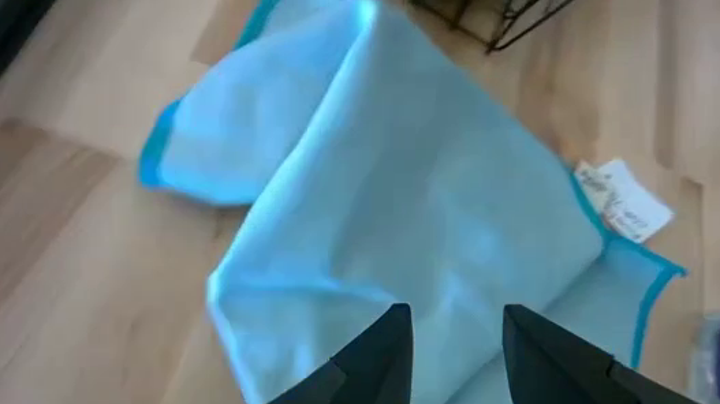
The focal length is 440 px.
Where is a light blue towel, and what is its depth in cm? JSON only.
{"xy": [420, 209], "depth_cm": 18.2}
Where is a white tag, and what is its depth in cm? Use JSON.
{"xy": [638, 214], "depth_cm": 26.4}
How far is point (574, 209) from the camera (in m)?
0.23
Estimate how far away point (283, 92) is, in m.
0.16
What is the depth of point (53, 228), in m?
0.16
